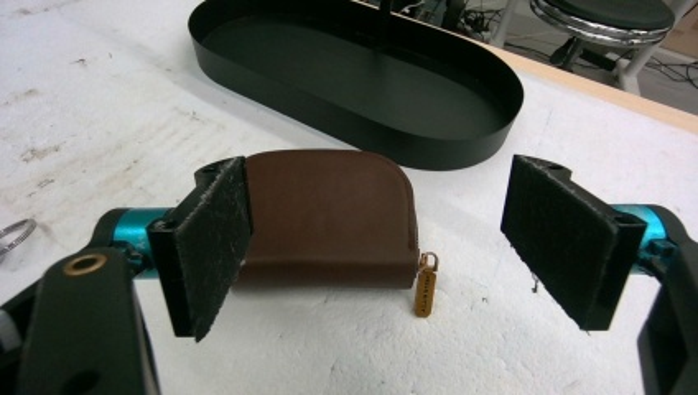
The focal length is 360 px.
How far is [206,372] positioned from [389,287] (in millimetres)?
92

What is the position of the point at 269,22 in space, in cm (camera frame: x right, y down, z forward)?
(-8.4, -18.4, 37.6)

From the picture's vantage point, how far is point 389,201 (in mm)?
185

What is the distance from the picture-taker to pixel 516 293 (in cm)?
19.6

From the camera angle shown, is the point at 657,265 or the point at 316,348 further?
the point at 316,348

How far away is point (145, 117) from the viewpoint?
26.5 centimetres

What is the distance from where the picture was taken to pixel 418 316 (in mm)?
183

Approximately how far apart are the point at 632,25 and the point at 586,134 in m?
0.723

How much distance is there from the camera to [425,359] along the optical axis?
0.554 feet

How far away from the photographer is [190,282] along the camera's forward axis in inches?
2.93

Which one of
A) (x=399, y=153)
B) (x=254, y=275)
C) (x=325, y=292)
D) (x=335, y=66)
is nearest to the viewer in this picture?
(x=254, y=275)

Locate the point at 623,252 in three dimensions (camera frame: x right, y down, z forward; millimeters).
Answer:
(55, 11, 72)

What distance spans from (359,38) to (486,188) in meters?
0.210

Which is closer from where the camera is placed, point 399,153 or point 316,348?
point 316,348

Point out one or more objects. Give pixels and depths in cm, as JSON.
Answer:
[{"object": "small brass zip tag", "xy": [427, 285], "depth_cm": 17.8}, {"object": "pouch", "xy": [325, 218], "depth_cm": 17.7}]

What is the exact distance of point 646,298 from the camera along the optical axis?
20.1cm

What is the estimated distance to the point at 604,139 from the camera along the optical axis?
297mm

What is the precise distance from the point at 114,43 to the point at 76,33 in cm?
4.2
